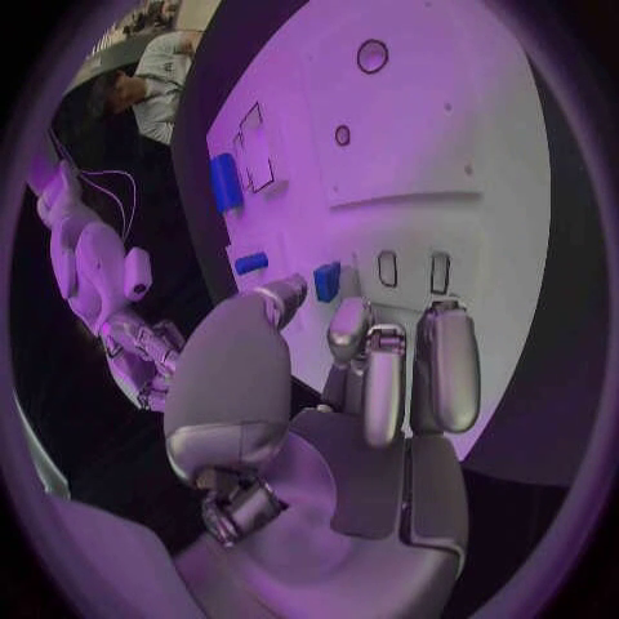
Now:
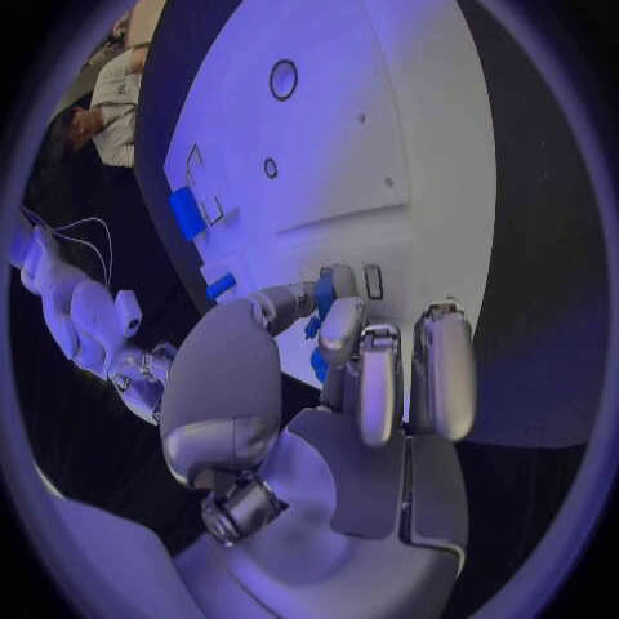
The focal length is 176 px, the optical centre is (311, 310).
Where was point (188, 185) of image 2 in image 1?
[235, 149]
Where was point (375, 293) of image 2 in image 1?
[439, 285]
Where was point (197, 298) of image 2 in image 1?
[214, 283]
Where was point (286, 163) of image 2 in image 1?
[363, 132]
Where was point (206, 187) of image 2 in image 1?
[260, 147]
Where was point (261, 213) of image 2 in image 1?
[319, 184]
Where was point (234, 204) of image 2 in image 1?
[287, 172]
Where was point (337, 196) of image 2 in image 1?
[415, 173]
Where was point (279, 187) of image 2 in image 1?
[348, 156]
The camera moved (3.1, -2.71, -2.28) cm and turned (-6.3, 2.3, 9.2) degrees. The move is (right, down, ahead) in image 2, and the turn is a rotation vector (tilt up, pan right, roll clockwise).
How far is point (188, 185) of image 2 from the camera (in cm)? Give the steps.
Match in image 1: (235, 149)
Lens distortion: too large to triangulate
Depth ≈ 16.6 cm
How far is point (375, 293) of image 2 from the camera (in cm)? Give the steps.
Match in image 1: (439, 285)
Lens distortion: too large to triangulate
Depth ≈ 12.4 cm
